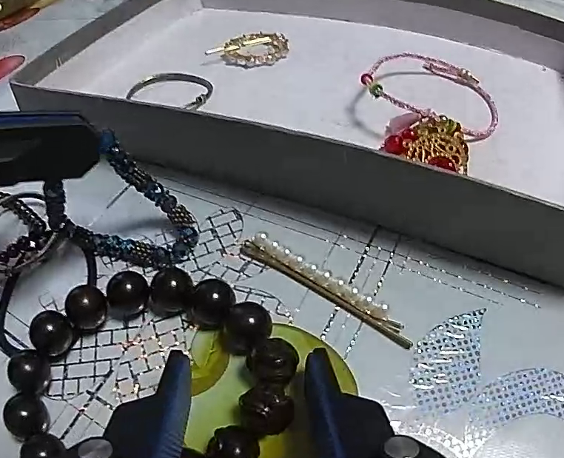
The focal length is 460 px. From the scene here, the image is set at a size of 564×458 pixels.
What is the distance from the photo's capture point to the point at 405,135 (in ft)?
0.591

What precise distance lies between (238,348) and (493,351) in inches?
3.23

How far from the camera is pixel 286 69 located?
252 millimetres

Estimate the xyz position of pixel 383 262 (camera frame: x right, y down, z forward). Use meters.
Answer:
(0.036, 0.012, 0.159)

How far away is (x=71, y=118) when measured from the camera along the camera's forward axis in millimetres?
126

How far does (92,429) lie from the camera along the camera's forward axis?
0.119 meters

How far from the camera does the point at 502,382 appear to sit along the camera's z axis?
12.5 centimetres

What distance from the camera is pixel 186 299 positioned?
5.65 inches

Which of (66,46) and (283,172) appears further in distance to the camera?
(66,46)

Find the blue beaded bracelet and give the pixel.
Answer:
(132, 206)

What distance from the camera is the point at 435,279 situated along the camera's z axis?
0.501 feet

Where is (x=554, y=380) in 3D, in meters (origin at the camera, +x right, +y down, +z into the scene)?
(0.090, 0.047, 0.123)

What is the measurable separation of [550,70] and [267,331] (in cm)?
25.6

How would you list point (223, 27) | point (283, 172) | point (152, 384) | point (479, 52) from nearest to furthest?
point (152, 384) < point (283, 172) < point (479, 52) < point (223, 27)

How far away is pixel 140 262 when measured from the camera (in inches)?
6.39

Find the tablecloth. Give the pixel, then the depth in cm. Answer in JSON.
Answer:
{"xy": [509, 384], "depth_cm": 12.4}

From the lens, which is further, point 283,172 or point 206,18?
point 206,18

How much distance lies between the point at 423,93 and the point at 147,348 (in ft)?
0.616

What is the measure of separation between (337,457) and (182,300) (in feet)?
0.271

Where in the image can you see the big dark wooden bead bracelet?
[132, 354]
